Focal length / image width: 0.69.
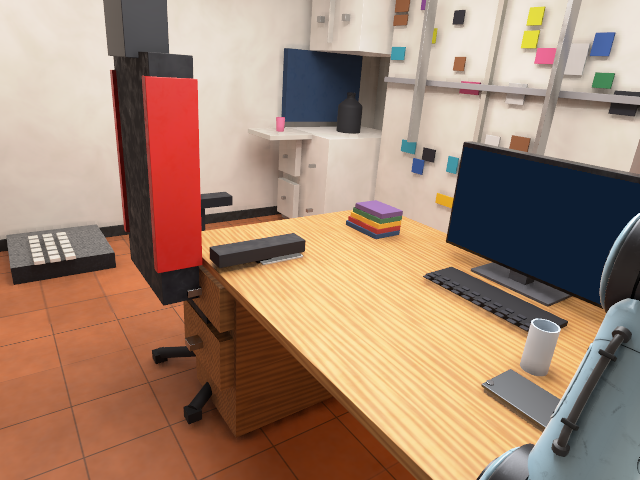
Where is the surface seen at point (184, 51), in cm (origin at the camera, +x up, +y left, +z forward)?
(153.3, 110.2, 364.7)

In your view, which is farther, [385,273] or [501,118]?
[501,118]

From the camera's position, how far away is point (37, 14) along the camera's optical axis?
303.8cm

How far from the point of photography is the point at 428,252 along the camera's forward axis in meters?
1.92

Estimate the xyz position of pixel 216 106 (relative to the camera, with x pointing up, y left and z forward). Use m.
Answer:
(1.175, 0.911, 3.947)

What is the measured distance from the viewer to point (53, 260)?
2.95 m

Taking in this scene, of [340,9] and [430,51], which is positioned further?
[340,9]

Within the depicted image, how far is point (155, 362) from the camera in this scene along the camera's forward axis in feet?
7.32

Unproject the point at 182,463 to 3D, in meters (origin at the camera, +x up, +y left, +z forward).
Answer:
(-0.852, 0.524, 1.709)

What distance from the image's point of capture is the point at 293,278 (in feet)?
5.21

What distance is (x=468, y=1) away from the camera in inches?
123.14

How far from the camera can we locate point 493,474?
1.226ft

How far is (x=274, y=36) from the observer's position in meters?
4.04

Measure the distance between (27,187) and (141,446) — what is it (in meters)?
2.46

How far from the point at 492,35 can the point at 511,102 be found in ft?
1.53

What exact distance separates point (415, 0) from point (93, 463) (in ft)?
11.92

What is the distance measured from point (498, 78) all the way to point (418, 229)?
59.71 inches

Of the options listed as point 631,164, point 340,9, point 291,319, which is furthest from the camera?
point 340,9

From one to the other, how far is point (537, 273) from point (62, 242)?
10.108ft

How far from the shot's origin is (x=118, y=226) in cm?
378.6

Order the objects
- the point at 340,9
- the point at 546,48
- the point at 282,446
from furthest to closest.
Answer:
the point at 340,9 → the point at 546,48 → the point at 282,446

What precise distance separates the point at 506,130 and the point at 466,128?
32.7 cm

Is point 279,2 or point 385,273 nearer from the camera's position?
point 385,273
